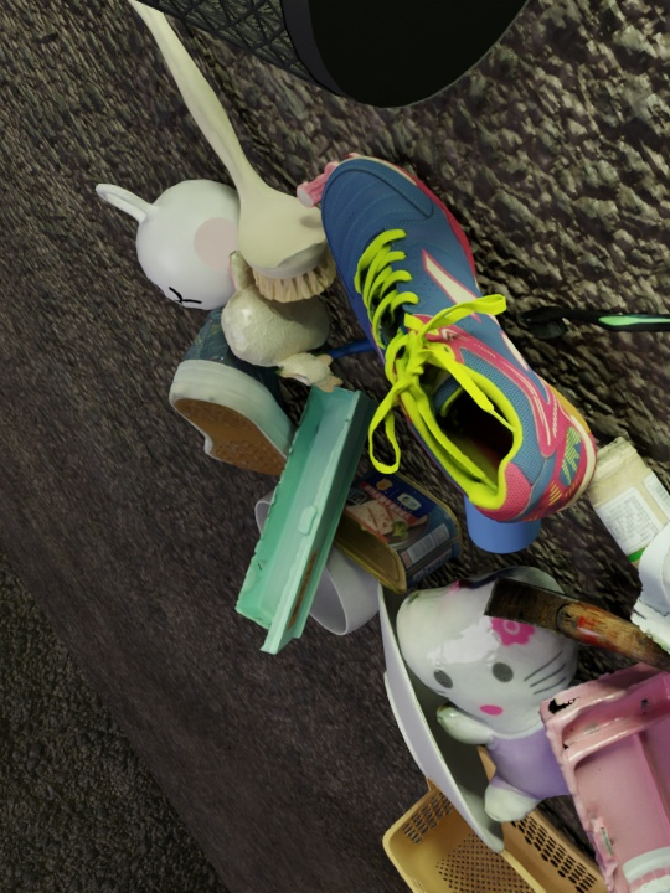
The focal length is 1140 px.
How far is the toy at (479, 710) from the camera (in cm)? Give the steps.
Opposite edges: (500, 570), (500, 823)
Physical size ≈ 17.8 cm
Size in the image = 823 − 570 = 253 px
Distance from the camera = focal length × physical size / size in the image = 1140 × 17.8 / 253 = 80.2 cm
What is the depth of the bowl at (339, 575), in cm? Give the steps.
Opposite edges: (254, 509), (378, 612)
Physical size ≈ 13.5 cm
Size in the image = √((378 − 254)² + (612 − 509)²) = 161 px
Distance from the camera = focal length × physical size / size in the image = 1140 × 13.5 / 161 = 95.6 cm
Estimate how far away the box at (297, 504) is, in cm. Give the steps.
Opposite edges: (351, 390), (263, 651)
Physical size ≈ 19.7 cm
Size in the image = √((351 − 263)² + (651 − 390)²) = 275 px
Distance from the camera = focal length × physical size / size in the image = 1140 × 19.7 / 275 = 81.7 cm
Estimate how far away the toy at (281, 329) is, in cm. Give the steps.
Opposite edges: (221, 313), (341, 381)
Physical size ≈ 9.6 cm
Size in the image = √((341 − 221)² + (381 − 313)²) = 138 px
Distance from the camera = focal length × physical size / size in the image = 1140 × 9.6 / 138 = 79.3 cm
